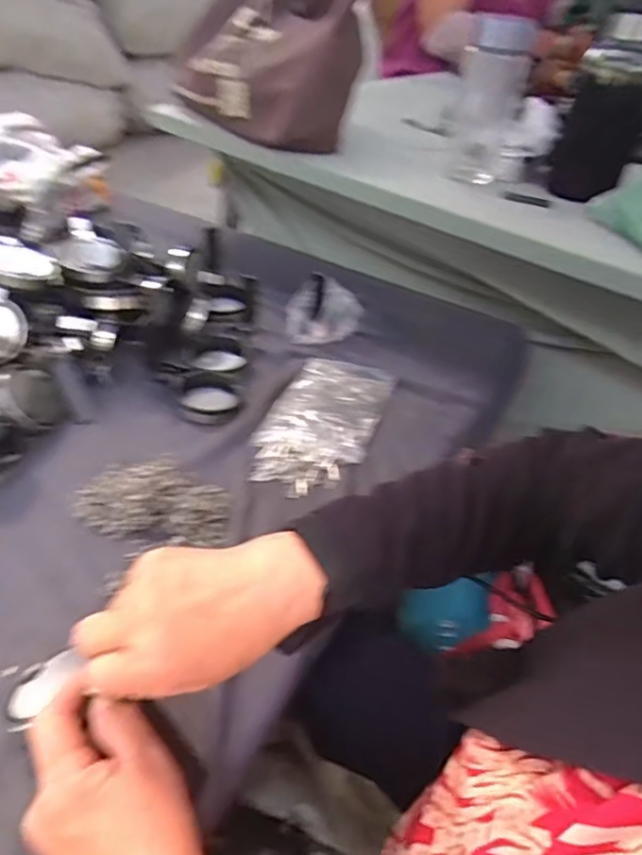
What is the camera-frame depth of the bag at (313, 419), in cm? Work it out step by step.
Edge pixels: (348, 362), (288, 497)
Actual size across the view ≈ 16.5 cm
Size in pixels = √((348 - 288)² + (497 - 362)²) = 148 px
Focal length ≈ 610 px
Depth = focal length · actual size / size in pixels = 610 · 16.5 / 148 = 68.0 cm
